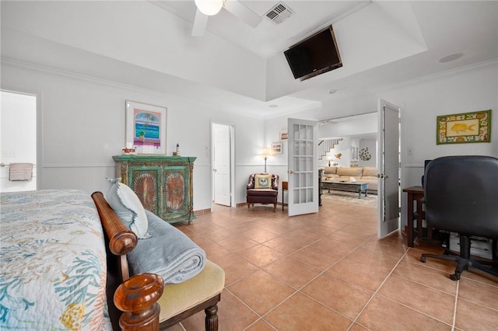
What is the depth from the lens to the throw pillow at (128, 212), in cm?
124.4
